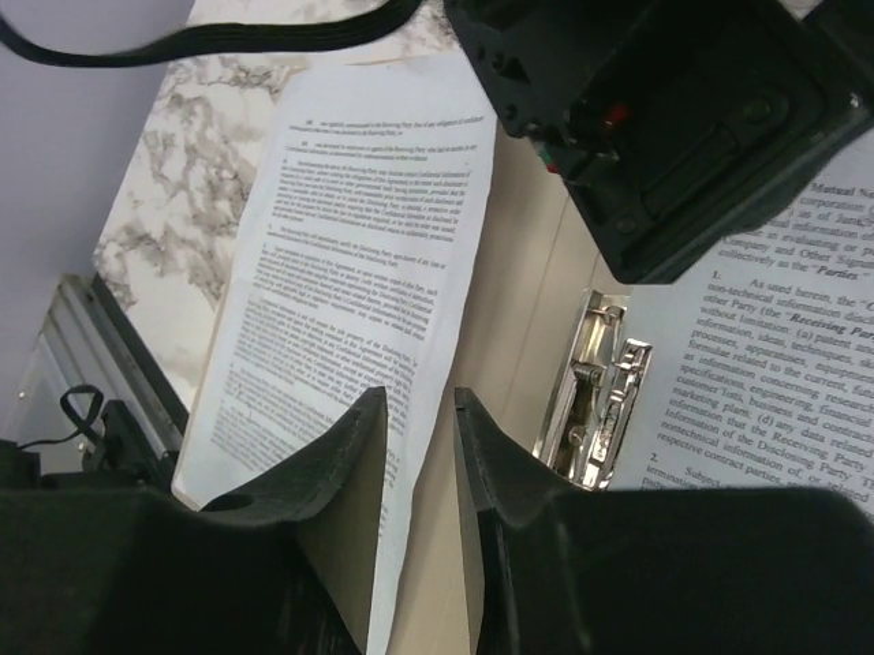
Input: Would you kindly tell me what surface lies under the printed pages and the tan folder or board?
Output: They are lying on a white and brown marble-patterned surface.
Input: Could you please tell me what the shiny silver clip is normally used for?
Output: It is normally used for holding papers firmly in place.
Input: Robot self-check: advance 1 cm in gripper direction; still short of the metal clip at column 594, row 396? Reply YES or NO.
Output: YES.
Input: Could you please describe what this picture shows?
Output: Black gripper fingers reach over printed documents and a tan folder or board with a silver metal clip, on a marble-patterned surface, with a dark device hanging in from the top.
